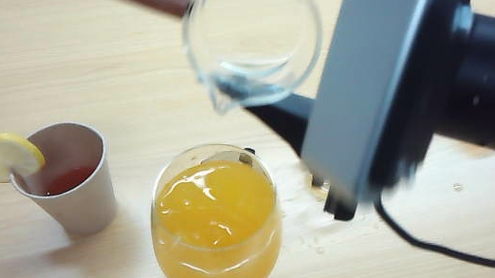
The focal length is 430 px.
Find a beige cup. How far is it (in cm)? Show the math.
Pixel: (84, 209)
Edges: (28, 137), (115, 209)
Size in pixels = √((115 − 28)² + (209 − 137)²) = 113 px
Real size ≈ 10.0 cm
Depth = focal length × real size ÷ size in pixels = 430 × 10.0 ÷ 113 = 38.1 cm
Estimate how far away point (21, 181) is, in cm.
35.6
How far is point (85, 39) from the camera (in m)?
0.579
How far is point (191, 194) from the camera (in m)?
0.238
